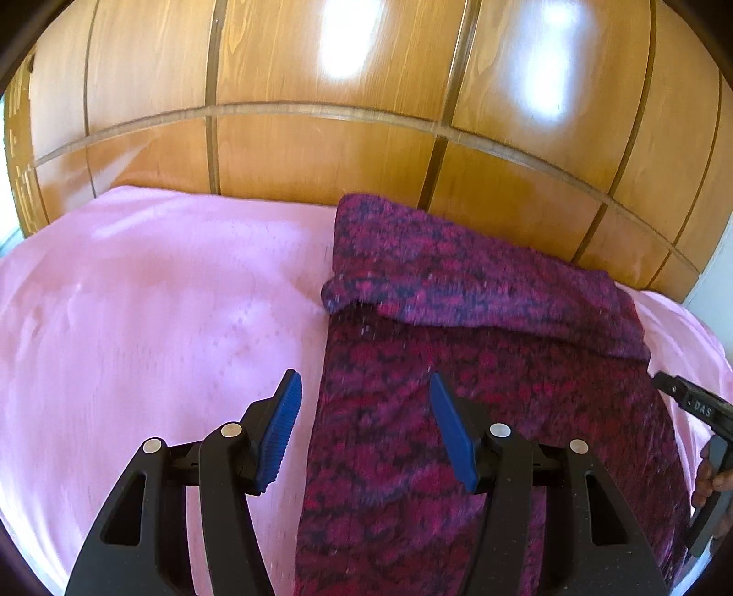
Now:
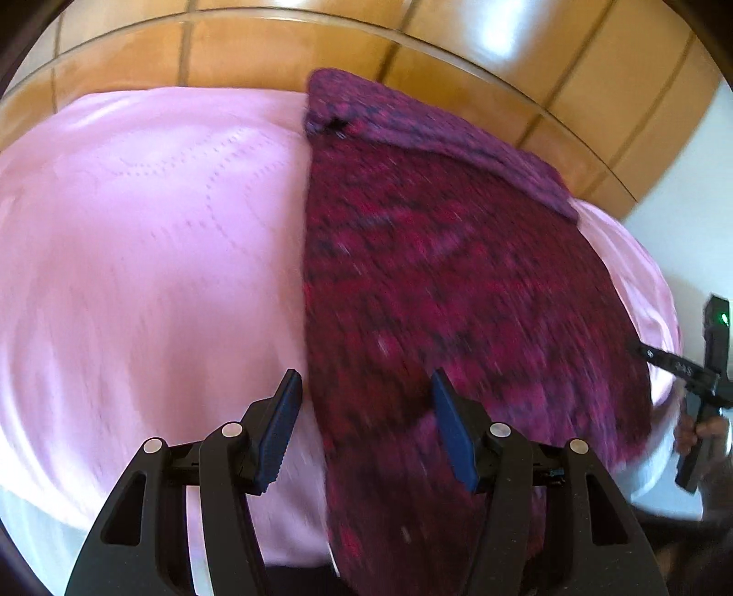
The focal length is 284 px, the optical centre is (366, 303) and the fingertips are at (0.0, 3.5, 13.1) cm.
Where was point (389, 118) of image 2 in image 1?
[426, 297]
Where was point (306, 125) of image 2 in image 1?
[325, 301]
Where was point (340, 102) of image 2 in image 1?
[363, 275]
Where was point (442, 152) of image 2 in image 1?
[496, 324]
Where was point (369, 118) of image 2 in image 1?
[400, 299]
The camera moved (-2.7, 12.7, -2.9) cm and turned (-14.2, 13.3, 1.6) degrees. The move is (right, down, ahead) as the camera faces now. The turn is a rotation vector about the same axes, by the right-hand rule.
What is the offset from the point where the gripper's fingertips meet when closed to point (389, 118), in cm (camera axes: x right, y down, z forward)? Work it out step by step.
Match in image 1: (426, 297)
Lens distortion: too large to triangulate
Depth by eye ≈ 23.8 cm
Right of the camera ≈ 2.2 cm
Down from the camera ≈ -18.3 cm
From the fingertips = (right, down, depth) - fingertips = (2.2, -18.3, 23.8) - (0.0, 3.5, 13.1) = (2.2, -21.8, 10.7) cm
Is that point where the fingertips would close? no
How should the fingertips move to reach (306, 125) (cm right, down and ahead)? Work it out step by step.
Match in image 1: (325, 301)
Lens distortion: too large to triangulate
Depth by eye ≈ 24.5 cm
Right of the camera ≈ -6.2 cm
Down from the camera ≈ -18.2 cm
From the fingertips = (right, down, depth) - fingertips = (-6.2, -18.2, 24.5) - (0.0, 3.5, 13.1) = (-6.2, -21.7, 11.4) cm
Is that point where the fingertips would close? no
